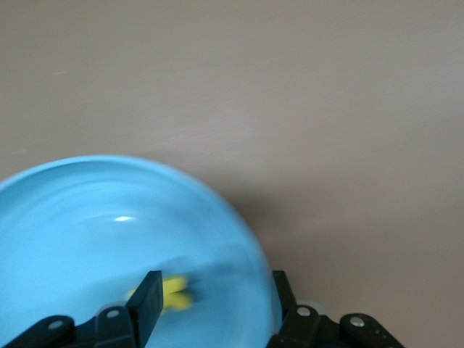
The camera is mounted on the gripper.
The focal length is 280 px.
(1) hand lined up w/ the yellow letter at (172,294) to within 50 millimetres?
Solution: Yes
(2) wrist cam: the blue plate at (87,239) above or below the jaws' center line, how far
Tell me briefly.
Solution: Approximately 21 millimetres up.
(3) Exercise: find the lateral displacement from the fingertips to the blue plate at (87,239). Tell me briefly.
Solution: Approximately 84 millimetres to the left.
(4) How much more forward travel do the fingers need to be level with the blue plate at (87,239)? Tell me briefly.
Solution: Around 16 millimetres forward.
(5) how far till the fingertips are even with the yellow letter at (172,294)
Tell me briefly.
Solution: Looks like 15 millimetres.
